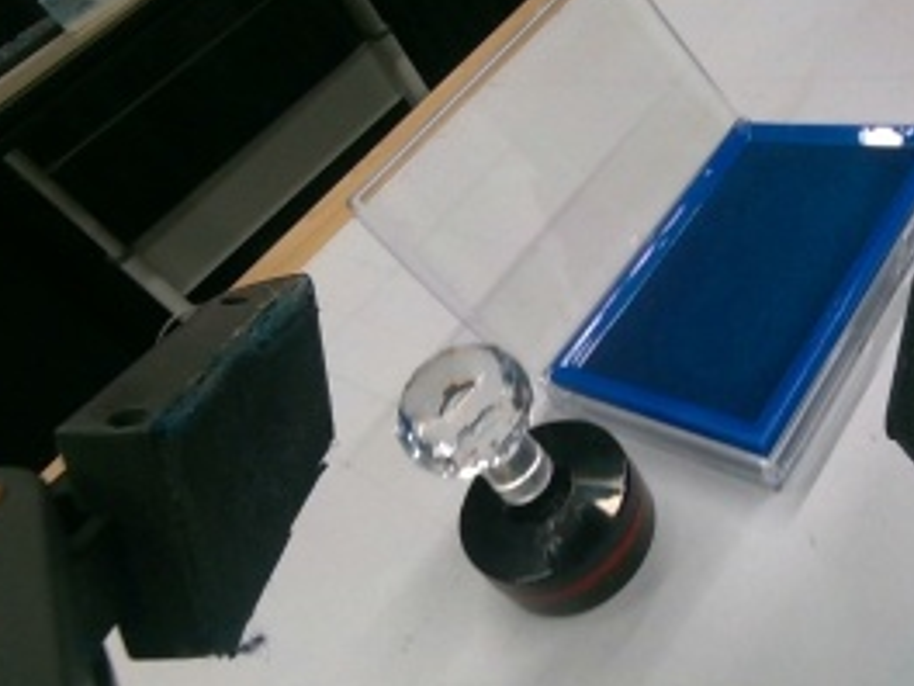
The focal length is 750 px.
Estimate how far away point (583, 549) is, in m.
0.192
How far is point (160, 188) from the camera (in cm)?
153.0
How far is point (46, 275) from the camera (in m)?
1.416
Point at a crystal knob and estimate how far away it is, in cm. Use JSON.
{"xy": [465, 438], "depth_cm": 17.2}
